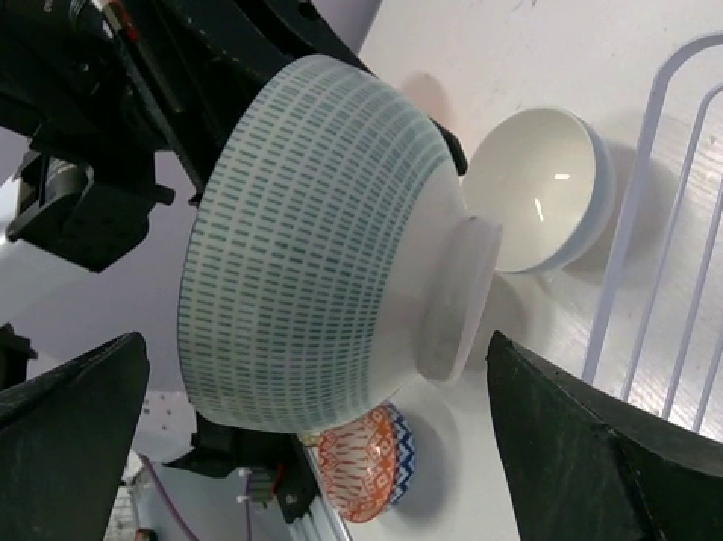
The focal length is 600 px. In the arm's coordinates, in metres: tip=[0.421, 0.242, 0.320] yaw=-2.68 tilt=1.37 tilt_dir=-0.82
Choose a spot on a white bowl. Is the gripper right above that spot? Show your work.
White bowl: pixel (541, 178)
Going straight down, the gripper lands at: (315, 346)
Offset right in the image: about -0.119 m (measured in the arm's xy plane; from this camera angle, the point appears right of the landing spot)
Offset up in the image: about 0.184 m
Image right, in the arm's axes = (cos(yaw), sin(yaw)) = (cos(-2.68), sin(-2.68)) = (-0.895, -0.445)
Image up, in the arm's axes = (-sin(yaw), cos(yaw)) = (0.445, -0.895)
Move = offset right * image right + offset up * image up = -0.119 * (-0.895, -0.445) + 0.184 * (0.445, -0.895) = (0.188, -0.112) m
New position = tip + move = (0.421, 0.242) + (0.188, -0.112) = (0.609, 0.130) m
Length of the move = sqrt(0.188^2 + (-0.112)^2) = 0.219 m
Lined up (within 0.02 m)? 0.219 >= 0.02, so no
